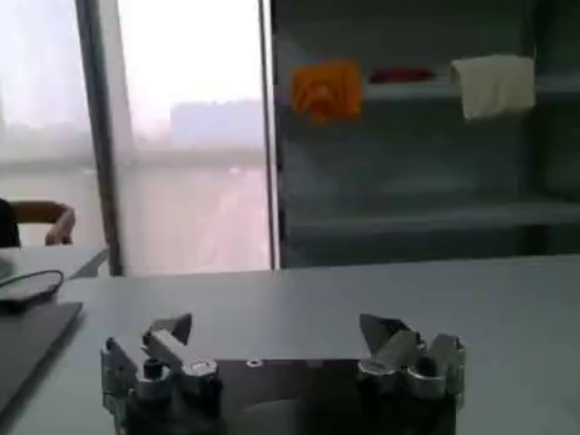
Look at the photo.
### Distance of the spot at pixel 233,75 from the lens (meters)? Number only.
1.622

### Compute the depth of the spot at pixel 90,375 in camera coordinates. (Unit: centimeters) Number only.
35.8

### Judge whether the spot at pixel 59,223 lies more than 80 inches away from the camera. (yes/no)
no

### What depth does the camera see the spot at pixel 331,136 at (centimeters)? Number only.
148.5

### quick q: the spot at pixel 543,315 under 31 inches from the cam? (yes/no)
yes

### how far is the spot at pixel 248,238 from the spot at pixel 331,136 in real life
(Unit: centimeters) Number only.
56.9

